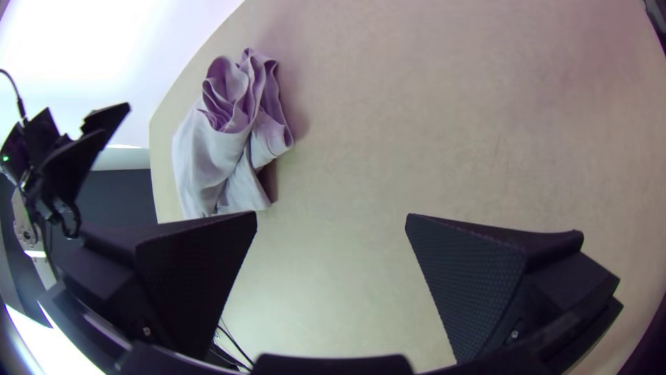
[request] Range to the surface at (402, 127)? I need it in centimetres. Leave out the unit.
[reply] 19.4
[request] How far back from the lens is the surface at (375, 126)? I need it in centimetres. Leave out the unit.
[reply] 20.9
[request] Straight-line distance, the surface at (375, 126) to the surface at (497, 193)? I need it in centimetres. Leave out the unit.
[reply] 12.0
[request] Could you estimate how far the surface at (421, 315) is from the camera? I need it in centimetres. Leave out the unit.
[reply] 18.0
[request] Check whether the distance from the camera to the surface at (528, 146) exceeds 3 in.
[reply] yes
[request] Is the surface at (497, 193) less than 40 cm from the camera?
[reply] yes
